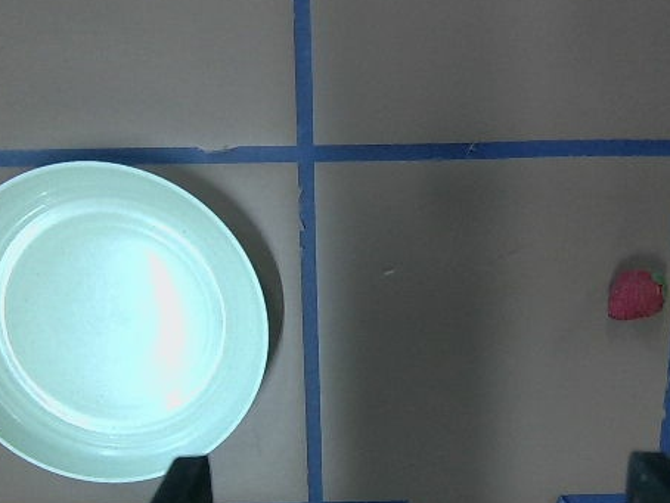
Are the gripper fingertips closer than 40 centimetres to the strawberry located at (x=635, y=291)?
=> Yep
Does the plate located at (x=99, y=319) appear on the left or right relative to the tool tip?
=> Left
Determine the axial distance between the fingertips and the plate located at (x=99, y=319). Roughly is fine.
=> Approx. 0.27 metres
